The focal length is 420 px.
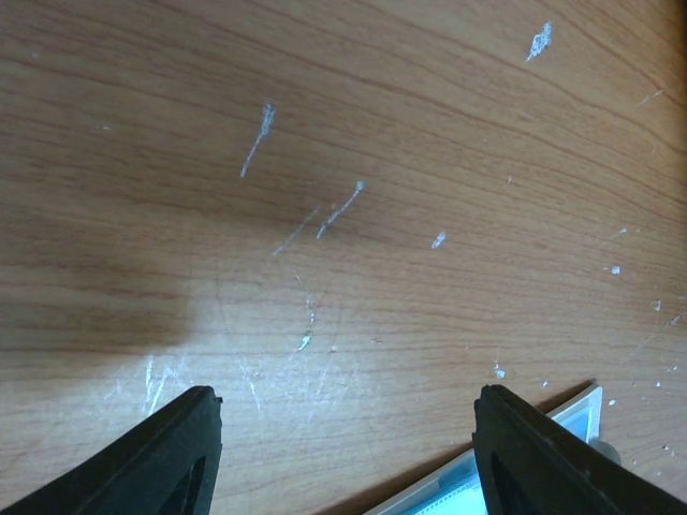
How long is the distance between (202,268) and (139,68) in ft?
0.157

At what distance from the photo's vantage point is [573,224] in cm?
16.6

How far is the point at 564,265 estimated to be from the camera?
170 millimetres

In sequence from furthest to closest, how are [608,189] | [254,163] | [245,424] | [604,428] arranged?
1. [604,428]
2. [608,189]
3. [245,424]
4. [254,163]

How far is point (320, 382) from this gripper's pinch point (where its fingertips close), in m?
0.040

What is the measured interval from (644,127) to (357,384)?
0.503ft

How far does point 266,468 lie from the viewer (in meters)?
0.134

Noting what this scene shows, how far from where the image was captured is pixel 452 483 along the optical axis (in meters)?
0.165

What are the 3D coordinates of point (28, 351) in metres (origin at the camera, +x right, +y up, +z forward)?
(-0.072, -0.021, 0.096)

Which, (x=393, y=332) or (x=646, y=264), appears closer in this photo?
(x=393, y=332)

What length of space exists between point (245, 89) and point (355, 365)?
0.292ft

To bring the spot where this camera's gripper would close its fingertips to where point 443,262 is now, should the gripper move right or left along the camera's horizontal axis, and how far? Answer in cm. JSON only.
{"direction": "right", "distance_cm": 3.4}

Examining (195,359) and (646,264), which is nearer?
(195,359)

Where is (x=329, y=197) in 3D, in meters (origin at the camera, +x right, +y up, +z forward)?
(-0.003, 0.017, 0.117)

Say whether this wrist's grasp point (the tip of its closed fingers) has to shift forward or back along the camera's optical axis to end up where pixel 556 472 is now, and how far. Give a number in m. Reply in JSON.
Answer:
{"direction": "back", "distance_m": 0.032}

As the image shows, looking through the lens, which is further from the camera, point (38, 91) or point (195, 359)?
point (195, 359)

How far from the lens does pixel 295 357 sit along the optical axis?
127 millimetres

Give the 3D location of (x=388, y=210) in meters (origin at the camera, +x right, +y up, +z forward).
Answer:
(0.014, 0.014, 0.127)

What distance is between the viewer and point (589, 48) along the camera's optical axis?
0.143 meters

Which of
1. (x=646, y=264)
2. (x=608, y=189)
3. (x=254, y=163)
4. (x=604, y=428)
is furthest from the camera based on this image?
(x=604, y=428)

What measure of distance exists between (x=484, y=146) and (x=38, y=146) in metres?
0.121

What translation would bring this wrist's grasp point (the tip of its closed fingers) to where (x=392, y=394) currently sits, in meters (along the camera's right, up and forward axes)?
(0.017, -0.013, 0.054)

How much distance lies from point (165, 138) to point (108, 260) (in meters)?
0.031

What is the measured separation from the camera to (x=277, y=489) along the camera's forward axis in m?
0.138

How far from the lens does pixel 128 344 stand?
105mm

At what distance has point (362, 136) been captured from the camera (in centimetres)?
11.6
